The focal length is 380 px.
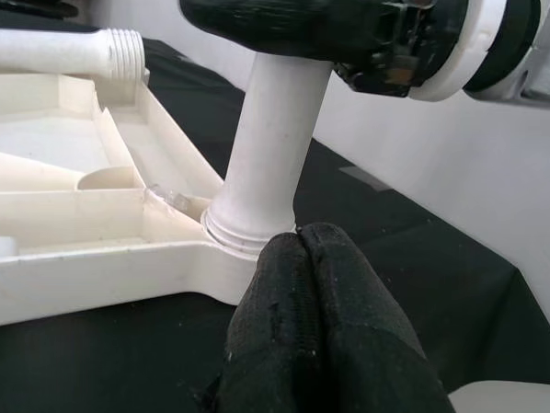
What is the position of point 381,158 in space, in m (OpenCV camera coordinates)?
(0.129, -0.058, 0.453)

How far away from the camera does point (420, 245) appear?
1.143 feet

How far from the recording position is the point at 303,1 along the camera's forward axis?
11.5 centimetres

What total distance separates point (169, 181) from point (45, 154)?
9.4cm

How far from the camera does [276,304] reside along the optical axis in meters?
0.065

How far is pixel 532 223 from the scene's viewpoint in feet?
1.118

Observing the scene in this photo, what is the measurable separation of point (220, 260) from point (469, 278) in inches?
9.33

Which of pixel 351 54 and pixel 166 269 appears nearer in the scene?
pixel 351 54

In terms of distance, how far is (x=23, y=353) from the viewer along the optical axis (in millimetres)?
156

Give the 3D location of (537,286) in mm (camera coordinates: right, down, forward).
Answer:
(244, 74, 344)

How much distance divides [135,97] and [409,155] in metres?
0.306

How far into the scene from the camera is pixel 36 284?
157 mm

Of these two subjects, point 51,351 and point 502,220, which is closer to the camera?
point 51,351

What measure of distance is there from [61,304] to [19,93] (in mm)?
239

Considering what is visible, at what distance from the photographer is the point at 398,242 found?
0.342m

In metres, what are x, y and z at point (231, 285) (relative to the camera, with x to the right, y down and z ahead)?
(-0.024, 0.043, 0.204)

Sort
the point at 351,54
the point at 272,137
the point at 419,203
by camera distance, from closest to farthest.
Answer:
the point at 351,54, the point at 272,137, the point at 419,203

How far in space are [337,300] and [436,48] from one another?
10.8 centimetres

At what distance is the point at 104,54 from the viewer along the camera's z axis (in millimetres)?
358

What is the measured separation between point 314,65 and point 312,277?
0.342 ft

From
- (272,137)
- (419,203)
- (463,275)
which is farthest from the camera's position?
(419,203)

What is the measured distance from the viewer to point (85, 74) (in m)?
0.356

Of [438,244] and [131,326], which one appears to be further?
[438,244]
